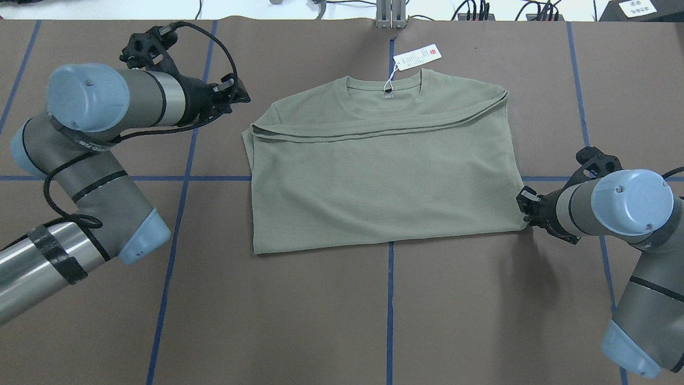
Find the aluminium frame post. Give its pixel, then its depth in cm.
(390, 14), 99.2 cm
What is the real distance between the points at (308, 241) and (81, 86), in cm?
42.2
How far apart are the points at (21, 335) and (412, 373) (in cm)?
67.3
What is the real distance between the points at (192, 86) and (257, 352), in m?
0.437
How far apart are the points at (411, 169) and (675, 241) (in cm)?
48.3
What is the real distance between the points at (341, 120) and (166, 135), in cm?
35.8
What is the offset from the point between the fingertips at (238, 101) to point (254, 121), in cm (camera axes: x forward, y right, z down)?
10.6, -0.6, 1.0
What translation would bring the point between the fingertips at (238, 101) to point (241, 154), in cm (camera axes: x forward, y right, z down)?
8.6, -2.5, 8.0
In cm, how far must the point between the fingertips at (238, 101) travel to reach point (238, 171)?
13.8
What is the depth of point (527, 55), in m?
1.015
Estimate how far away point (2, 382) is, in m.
0.756
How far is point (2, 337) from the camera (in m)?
0.772
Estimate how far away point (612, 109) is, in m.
0.964
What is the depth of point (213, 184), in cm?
89.2
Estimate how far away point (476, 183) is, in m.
0.881
